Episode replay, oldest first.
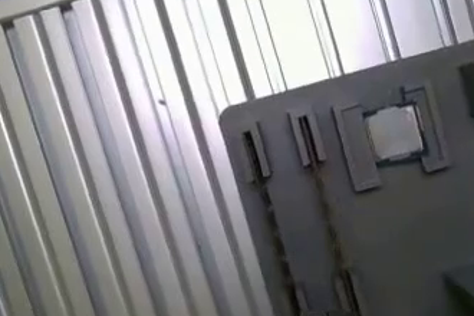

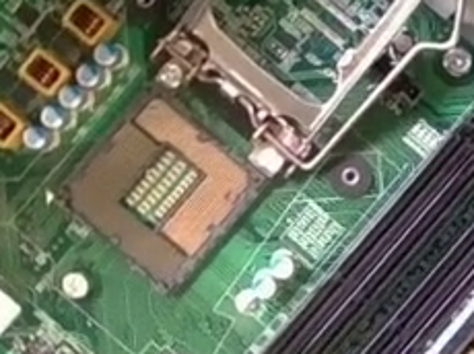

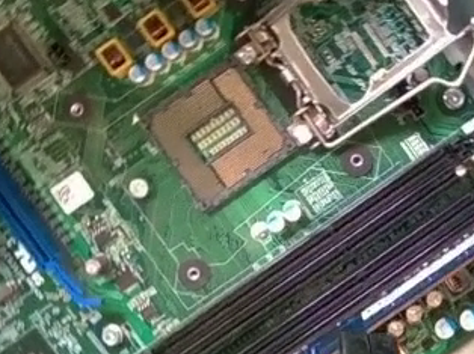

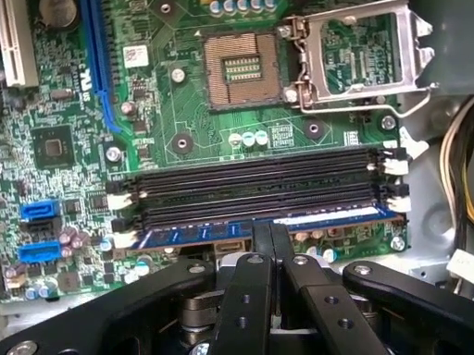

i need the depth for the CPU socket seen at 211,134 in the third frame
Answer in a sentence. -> It's about 8.7 inches away.
